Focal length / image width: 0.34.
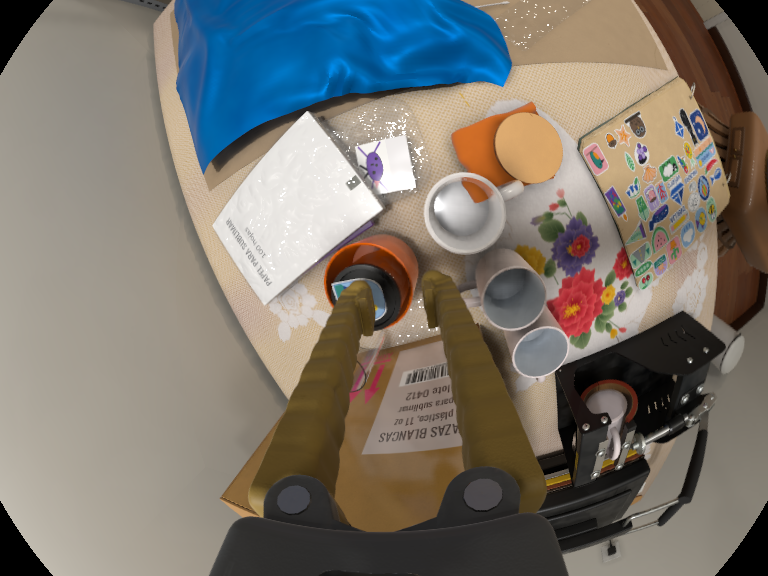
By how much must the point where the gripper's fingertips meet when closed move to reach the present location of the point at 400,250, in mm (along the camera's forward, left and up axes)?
(81, -7, 54)

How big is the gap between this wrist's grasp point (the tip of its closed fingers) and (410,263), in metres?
0.094

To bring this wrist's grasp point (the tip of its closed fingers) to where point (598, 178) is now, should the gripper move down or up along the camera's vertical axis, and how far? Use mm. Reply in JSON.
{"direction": "up", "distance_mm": 159}

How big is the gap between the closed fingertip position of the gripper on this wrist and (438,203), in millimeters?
166

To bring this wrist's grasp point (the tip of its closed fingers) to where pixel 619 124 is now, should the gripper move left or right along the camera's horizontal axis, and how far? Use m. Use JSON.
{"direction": "right", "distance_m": 0.318}

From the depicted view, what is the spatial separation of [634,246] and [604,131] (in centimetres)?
17.3

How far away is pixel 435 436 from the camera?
21.5 cm

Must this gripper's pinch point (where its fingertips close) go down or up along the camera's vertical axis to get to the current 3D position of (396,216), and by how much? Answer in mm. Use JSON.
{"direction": "up", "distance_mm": 108}

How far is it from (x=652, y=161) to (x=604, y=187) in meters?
0.115

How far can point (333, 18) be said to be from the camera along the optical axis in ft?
0.696

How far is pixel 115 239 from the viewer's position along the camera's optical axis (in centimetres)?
29.9

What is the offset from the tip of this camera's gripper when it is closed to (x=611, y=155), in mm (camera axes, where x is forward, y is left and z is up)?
(2, -301, 192)

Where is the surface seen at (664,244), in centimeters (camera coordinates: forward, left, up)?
(24.4, -44.3, 6.9)

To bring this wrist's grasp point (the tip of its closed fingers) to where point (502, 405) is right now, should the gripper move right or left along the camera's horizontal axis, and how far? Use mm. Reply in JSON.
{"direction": "right", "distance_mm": 26}

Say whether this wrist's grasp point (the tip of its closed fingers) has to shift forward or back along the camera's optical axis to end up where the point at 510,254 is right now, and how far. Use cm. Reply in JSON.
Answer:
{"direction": "forward", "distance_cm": 6.5}

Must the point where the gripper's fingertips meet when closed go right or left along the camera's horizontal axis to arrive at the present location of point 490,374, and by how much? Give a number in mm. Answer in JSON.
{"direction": "right", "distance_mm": 28}

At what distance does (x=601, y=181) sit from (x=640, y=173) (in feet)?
0.267

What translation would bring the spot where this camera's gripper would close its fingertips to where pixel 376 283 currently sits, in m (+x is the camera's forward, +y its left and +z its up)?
(0.039, 0.020, 0.014)

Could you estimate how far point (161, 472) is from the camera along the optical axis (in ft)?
0.820

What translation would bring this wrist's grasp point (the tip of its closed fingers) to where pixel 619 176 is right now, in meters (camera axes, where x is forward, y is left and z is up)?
(0.009, -0.317, 0.166)
